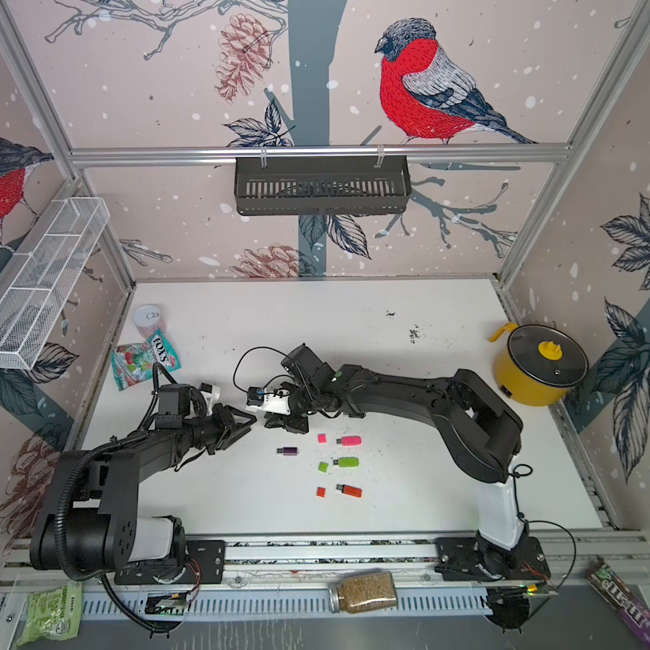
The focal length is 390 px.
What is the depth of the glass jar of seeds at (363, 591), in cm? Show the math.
Edges: (329, 591), (397, 591)
Physical span ≈ 11.8 cm
Apparent span = 397 − 329 = 68 px
Distance from the camera = focal length × physical span ÷ apparent span = 390 × 11.8 ÷ 68 = 67.7 cm
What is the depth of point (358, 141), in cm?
96.1
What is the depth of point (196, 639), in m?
0.676
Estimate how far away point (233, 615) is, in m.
0.698
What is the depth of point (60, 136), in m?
0.896
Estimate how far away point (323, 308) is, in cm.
116.5
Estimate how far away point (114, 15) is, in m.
0.758
